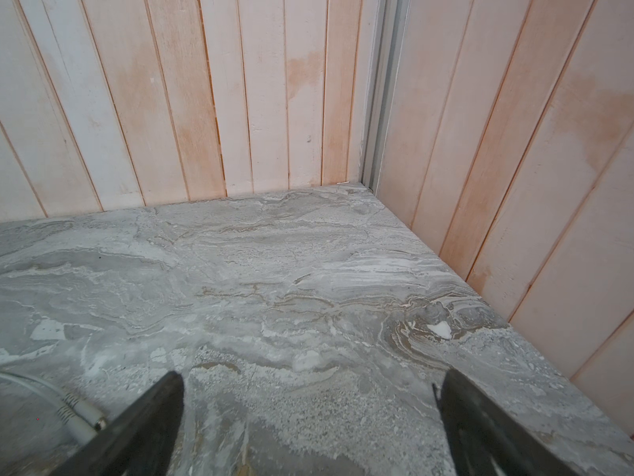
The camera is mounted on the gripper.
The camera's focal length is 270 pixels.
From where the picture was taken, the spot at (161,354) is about 0.223 metres away.
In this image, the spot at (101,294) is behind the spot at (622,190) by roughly 0.048 metres.
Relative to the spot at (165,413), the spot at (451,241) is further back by 0.313 metres.
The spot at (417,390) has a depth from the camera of 0.211 metres.
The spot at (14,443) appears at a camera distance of 0.169 metres.
